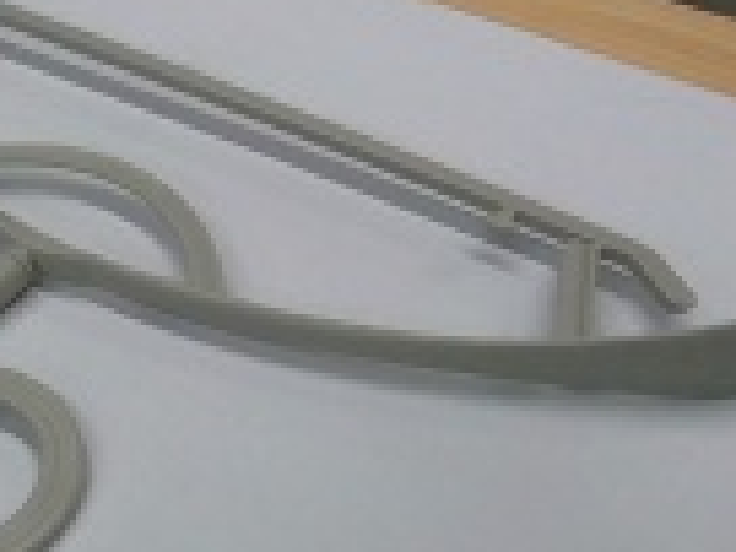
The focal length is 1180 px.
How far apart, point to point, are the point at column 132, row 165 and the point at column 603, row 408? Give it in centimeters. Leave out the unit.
17.5
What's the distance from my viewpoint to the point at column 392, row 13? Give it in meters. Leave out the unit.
0.479
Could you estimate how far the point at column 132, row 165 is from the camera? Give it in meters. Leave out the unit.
0.396
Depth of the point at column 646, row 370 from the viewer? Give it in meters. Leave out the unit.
0.325
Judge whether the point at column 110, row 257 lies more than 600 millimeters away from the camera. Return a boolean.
false
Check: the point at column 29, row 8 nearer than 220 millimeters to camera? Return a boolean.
false
